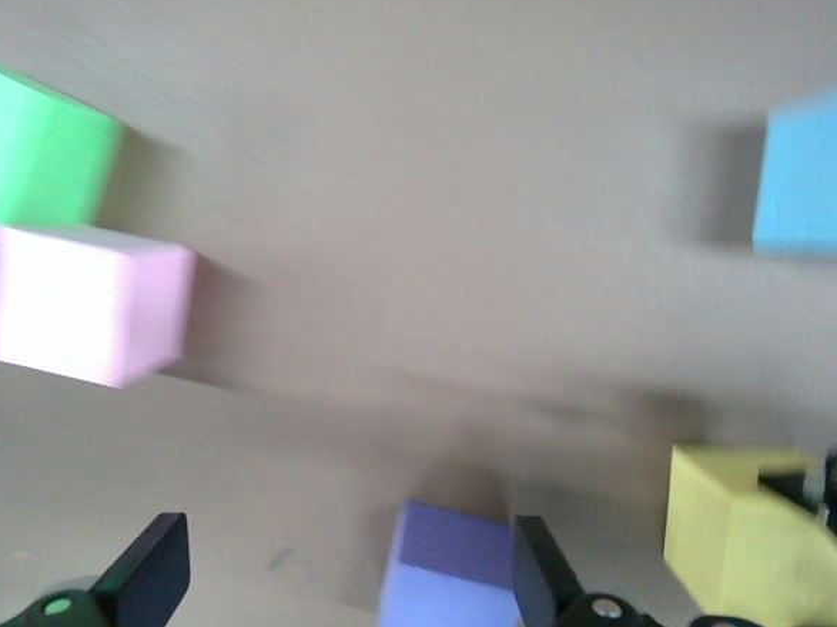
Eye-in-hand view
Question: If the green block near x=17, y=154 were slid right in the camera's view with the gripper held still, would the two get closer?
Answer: yes

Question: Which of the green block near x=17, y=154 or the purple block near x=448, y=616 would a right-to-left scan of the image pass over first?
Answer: the purple block

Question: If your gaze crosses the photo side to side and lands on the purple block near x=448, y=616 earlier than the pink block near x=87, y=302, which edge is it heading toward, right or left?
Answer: left

